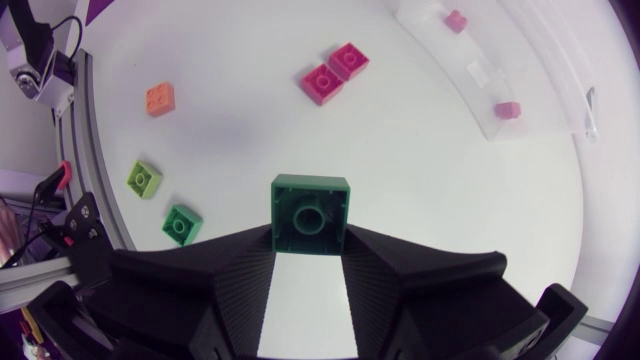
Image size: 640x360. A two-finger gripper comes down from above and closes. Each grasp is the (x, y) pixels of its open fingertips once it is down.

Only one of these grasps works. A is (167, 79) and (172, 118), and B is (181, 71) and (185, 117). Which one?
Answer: A

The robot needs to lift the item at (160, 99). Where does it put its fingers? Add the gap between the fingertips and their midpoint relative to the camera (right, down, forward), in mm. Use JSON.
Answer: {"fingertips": [[144, 109], [181, 93]], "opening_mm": 56, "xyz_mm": [-178, -80, 222]}

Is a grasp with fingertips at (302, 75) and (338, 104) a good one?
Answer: Yes

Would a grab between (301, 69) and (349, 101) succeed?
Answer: Yes

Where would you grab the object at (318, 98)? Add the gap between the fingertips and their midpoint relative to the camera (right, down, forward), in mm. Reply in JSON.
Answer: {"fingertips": [[297, 75], [341, 108]], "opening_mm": 60, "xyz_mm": [8, -82, 232]}

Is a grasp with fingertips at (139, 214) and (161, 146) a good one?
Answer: Yes

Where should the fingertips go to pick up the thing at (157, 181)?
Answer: [[132, 164], [166, 197]]

